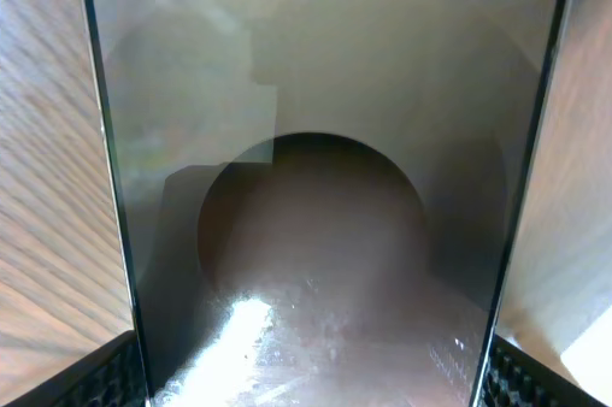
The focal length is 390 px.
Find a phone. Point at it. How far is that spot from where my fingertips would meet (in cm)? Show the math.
Where the fingertips would meet: pixel (309, 355), depth: about 9.5 cm
Phone: pixel (322, 122), depth: about 7.4 cm
Forward = object depth - fingertip depth = 7.4 - 9.5 = -2.1 cm
Right of the fingertips: about 0.3 cm
Down from the fingertips: about -5.2 cm
Straight-line distance = sqrt(forward^2 + right^2 + down^2) = sqrt((-2.1)^2 + 0.3^2 + (-5.2)^2) = 5.6 cm
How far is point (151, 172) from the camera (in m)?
0.075
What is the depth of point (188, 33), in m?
0.068
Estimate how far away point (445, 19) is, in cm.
6.8
